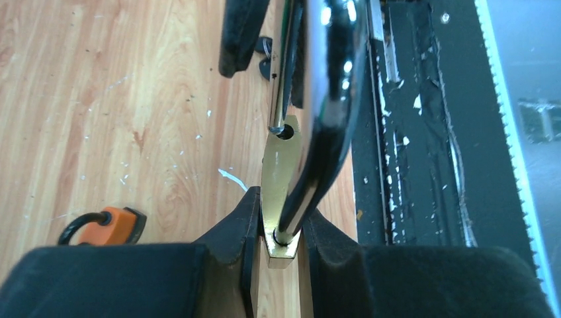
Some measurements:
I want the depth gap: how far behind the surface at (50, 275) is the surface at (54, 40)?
Behind the surface at (50, 275), at a greater camera distance, sits the surface at (54, 40), by 27.2 centimeters.
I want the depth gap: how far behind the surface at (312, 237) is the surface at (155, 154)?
Behind the surface at (312, 237), at a greater camera distance, sits the surface at (155, 154), by 18.2 centimeters.
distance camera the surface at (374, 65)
Along the camera's viewing axis, the surface at (374, 65) is 29.8 centimeters out.
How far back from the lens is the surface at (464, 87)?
The depth of the surface at (464, 87) is 28.5 centimeters.
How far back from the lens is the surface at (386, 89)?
The distance from the camera to the surface at (386, 89) comes out to 28.9 centimeters.
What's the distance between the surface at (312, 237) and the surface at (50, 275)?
The distance from the surface at (312, 237) to the surface at (50, 275) is 6.6 centimeters.
